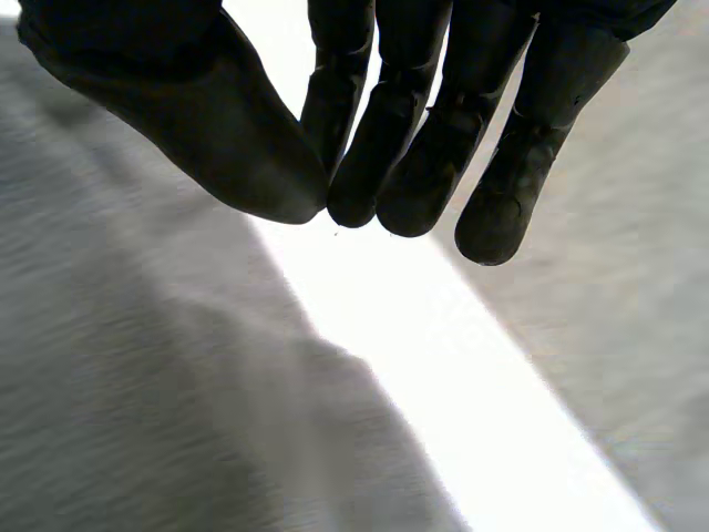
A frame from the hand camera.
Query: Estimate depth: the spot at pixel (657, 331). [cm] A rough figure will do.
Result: The depth is 48 cm.
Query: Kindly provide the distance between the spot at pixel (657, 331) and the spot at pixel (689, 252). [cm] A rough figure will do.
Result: Around 9 cm, point to point.
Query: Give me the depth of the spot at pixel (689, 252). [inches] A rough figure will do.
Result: Depth: 19 in.
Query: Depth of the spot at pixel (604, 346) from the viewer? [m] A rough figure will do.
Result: Estimated at 0.51 m.
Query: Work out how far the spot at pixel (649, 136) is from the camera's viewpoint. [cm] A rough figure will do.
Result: The spot at pixel (649, 136) sits about 53 cm away.
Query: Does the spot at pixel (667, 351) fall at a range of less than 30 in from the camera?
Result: Yes
